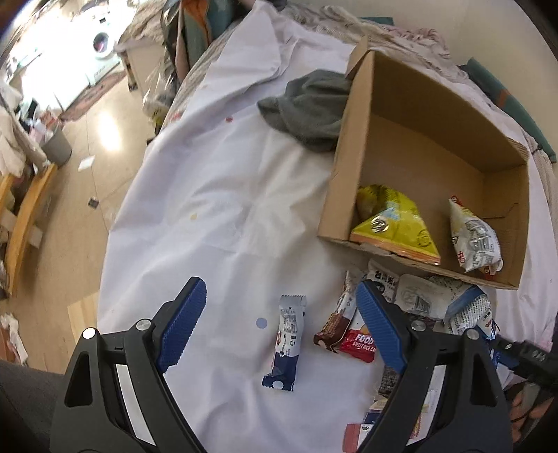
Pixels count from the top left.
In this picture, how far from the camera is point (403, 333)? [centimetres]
around 6.5 cm
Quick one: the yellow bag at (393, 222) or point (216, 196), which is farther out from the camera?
point (216, 196)
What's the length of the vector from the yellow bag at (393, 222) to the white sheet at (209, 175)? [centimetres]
around 20.5 cm
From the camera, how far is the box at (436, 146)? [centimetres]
around 23.4 cm
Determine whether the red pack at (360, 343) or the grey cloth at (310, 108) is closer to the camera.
the red pack
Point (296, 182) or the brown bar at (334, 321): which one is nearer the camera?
the brown bar at (334, 321)
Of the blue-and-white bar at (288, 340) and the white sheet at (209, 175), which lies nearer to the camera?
the blue-and-white bar
